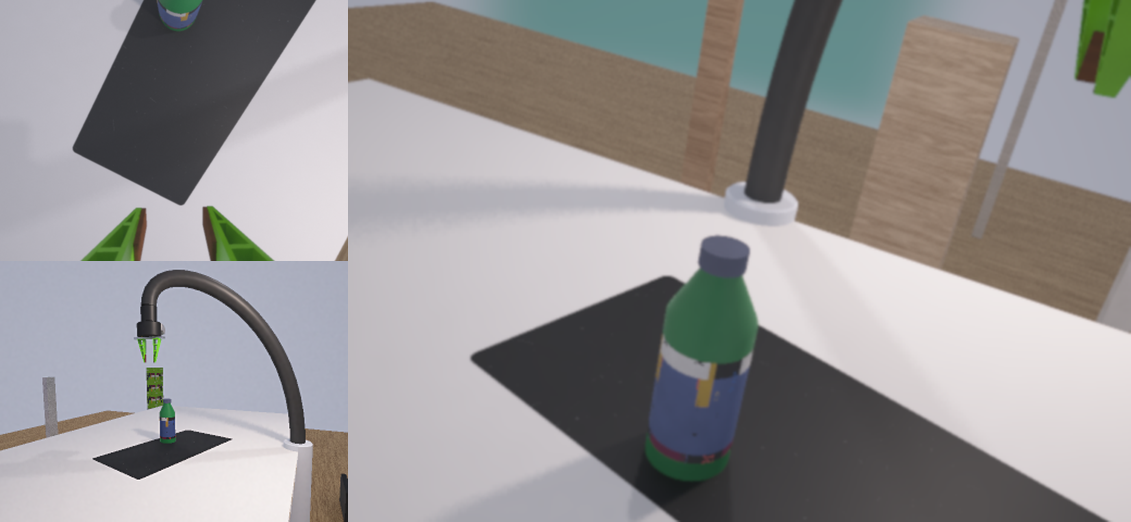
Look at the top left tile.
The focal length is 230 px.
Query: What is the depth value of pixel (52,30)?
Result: Approximately 36.1cm.
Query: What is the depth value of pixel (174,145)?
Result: Approximately 40.1cm.
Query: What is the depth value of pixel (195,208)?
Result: Approximately 42.8cm.
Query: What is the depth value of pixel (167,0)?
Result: Approximately 24.7cm.
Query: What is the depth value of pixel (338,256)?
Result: Approximately 153.9cm.
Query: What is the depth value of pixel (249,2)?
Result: Approximately 35.5cm.
